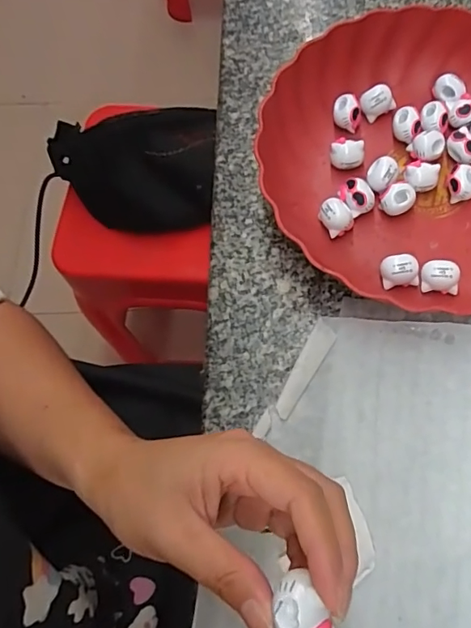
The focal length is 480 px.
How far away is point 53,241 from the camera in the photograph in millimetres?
714

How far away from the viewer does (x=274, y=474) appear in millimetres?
191

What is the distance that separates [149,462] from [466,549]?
0.19m

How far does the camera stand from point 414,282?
0.31 m

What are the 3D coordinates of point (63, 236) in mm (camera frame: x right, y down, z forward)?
(-217, -108, 713)

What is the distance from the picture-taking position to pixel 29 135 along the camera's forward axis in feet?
5.23

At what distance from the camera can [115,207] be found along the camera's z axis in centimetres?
68.7

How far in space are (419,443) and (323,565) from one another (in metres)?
0.14

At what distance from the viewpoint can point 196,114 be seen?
0.61m

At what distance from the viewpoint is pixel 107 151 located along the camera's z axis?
2.130ft

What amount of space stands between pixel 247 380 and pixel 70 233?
0.47 metres

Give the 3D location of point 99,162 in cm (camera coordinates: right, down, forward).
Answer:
(-16.0, -19.6, 66.4)

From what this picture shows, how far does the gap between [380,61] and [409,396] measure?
0.891 ft

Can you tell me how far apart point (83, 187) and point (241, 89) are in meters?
0.34

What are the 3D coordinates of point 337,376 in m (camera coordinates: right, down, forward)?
(0.072, 0.040, 0.311)

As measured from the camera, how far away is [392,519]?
274 millimetres

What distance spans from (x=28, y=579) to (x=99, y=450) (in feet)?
0.25

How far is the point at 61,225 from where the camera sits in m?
0.72
